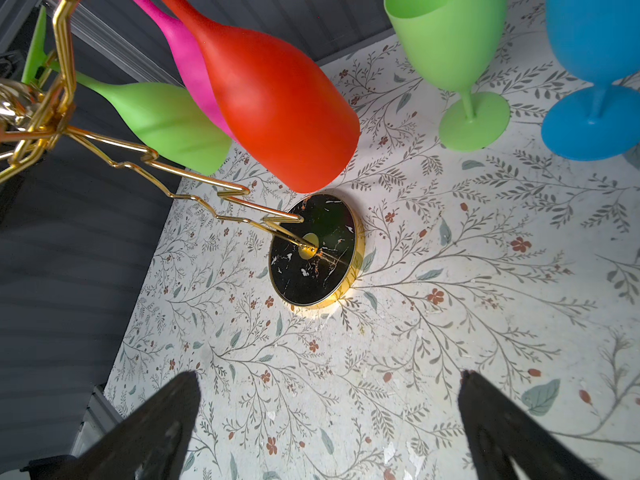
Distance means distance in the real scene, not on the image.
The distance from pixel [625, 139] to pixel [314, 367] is 14.7 in.
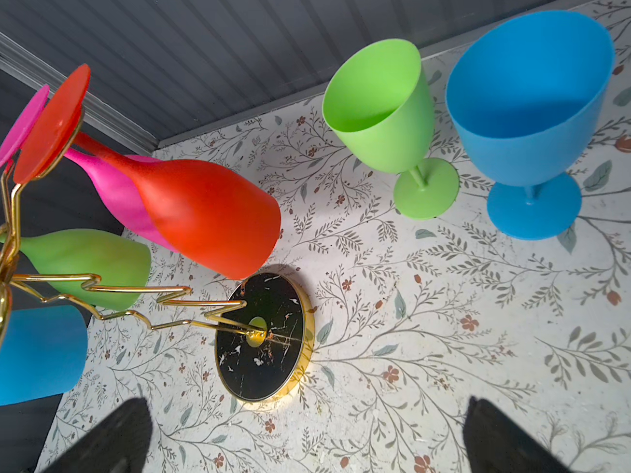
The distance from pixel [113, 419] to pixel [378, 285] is 12.7 in.
